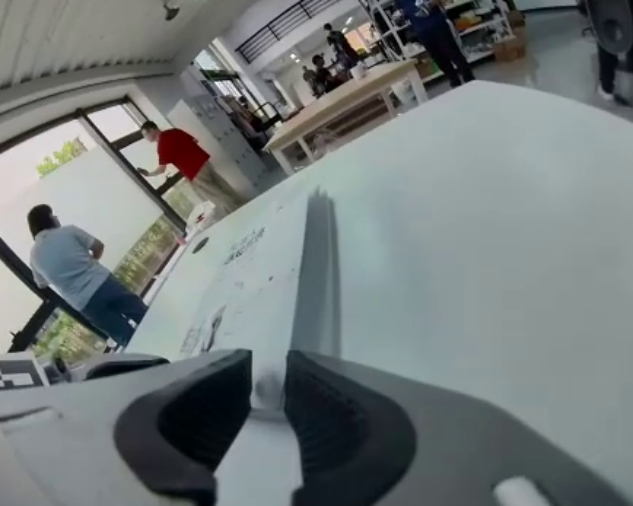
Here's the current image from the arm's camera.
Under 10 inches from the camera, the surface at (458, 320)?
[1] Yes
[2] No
[1] Yes
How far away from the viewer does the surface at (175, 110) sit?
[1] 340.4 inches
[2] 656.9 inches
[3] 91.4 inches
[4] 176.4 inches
[3] 91.4 inches
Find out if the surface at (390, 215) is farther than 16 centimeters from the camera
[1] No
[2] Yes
[2] Yes
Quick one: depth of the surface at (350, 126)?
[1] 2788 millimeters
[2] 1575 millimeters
[1] 2788 millimeters
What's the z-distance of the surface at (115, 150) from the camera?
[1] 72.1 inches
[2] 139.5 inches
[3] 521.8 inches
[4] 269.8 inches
[1] 72.1 inches
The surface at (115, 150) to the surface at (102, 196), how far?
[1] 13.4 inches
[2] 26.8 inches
[2] 26.8 inches
